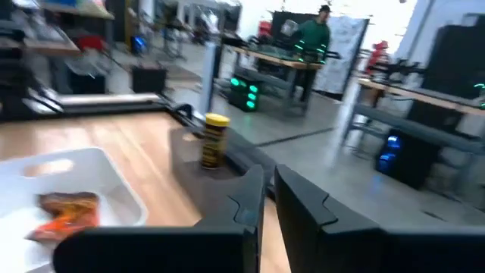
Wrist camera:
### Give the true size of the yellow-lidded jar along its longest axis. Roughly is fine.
5 inches

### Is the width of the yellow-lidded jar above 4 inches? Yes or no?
No

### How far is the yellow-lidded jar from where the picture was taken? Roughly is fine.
20 inches

